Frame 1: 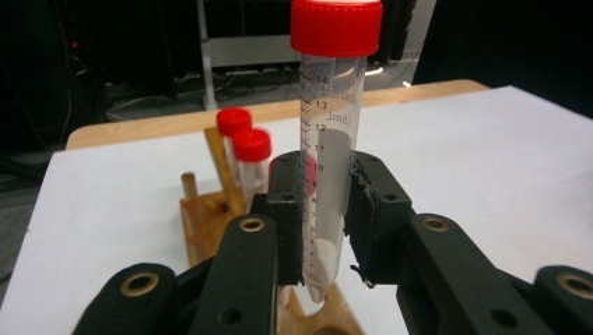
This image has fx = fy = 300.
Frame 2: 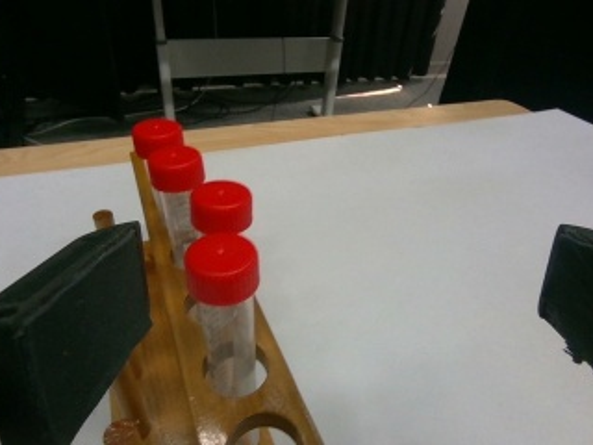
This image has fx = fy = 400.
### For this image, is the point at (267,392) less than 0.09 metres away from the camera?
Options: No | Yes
No

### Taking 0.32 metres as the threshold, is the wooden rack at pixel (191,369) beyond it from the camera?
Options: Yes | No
No

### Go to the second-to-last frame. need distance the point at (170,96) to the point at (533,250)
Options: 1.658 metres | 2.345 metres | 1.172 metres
1.658 metres

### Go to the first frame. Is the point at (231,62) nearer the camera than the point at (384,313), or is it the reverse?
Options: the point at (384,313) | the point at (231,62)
the point at (384,313)

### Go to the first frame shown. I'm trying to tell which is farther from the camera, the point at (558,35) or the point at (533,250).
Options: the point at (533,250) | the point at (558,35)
the point at (558,35)

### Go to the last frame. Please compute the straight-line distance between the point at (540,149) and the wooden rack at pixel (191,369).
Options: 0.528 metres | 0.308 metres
0.528 metres

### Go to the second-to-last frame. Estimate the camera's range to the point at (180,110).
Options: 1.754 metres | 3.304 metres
1.754 metres

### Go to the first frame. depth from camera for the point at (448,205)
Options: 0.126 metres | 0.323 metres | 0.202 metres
0.323 metres

